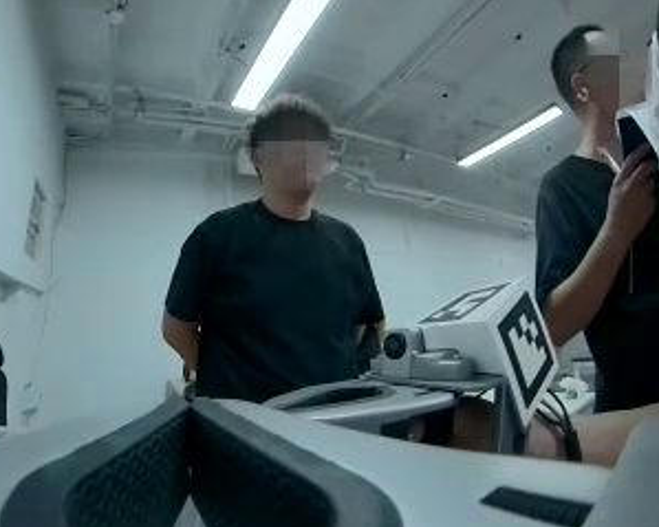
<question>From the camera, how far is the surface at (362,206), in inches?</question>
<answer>about 177.0in</answer>
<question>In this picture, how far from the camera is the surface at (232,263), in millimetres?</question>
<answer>about 789mm</answer>
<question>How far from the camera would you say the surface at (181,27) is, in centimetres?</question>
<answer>about 190.5cm</answer>
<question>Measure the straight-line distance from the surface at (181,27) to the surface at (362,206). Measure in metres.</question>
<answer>about 3.097m</answer>
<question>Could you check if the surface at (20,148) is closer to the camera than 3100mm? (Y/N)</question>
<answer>Y</answer>
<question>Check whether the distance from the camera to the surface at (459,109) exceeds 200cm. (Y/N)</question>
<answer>Y</answer>
